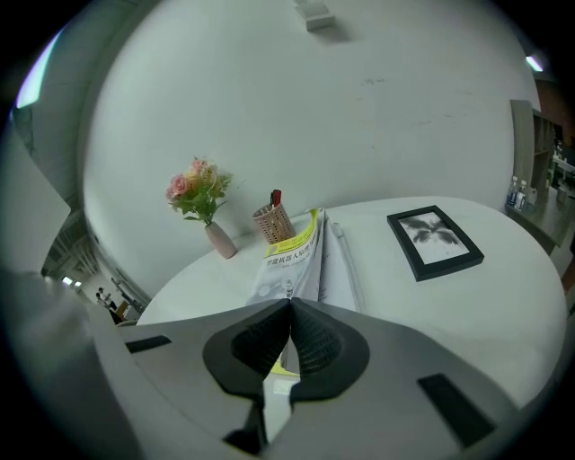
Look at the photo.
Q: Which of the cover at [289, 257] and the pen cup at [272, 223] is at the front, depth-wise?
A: The cover sits closer.
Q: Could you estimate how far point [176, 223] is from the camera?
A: The depth is 56.6 centimeters.
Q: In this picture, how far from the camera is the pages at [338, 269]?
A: Looks like 20.1 centimeters.
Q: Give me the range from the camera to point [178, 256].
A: Maybe 69.4 centimeters.
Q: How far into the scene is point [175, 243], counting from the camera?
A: Estimated at 64.1 centimeters.
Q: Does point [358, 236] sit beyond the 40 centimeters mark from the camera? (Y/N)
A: N
